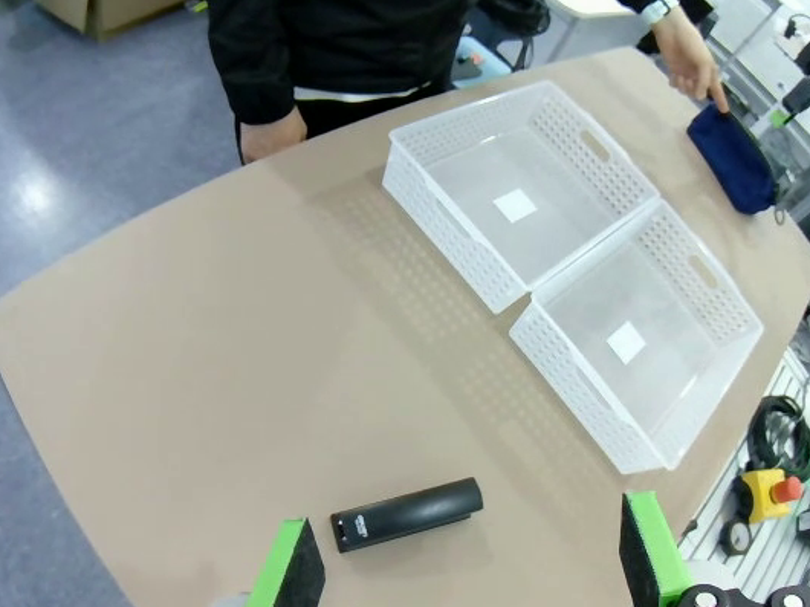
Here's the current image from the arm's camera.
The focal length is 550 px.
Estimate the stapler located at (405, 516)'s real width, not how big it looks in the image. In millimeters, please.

Approx. 31 mm

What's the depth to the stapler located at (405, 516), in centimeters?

Approx. 41.6 cm

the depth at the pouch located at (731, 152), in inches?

Approx. 32.2 in

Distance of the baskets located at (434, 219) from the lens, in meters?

Approx. 0.548 m

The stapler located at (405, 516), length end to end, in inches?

Approx. 4.7 in

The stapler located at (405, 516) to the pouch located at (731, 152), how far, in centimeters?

Approx. 84.9 cm

